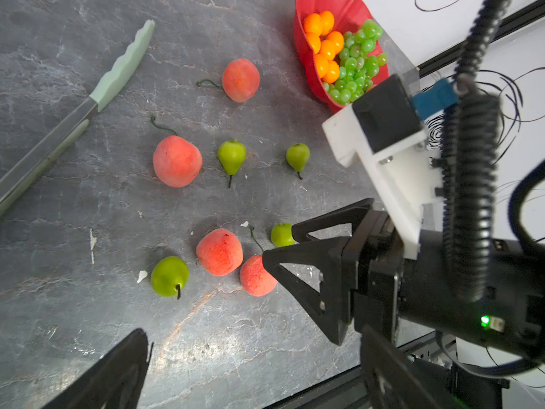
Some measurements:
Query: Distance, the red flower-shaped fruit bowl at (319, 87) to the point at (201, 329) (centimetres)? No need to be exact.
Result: 32
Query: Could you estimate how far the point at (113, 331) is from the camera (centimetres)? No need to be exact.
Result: 17
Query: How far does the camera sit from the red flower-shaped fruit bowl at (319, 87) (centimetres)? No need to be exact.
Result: 33
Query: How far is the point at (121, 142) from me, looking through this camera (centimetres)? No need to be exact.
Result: 19
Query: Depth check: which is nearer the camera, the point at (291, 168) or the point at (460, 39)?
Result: point at (291, 168)
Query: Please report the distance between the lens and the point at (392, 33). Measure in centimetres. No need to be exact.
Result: 68
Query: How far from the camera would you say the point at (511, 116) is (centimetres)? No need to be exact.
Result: 64
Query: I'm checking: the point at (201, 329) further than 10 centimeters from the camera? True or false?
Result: true
